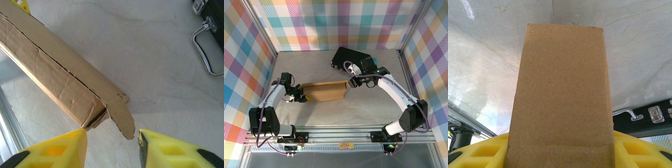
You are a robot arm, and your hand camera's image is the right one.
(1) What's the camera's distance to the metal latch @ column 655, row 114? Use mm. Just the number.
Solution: 346
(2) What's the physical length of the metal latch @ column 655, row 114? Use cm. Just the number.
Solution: 4.0
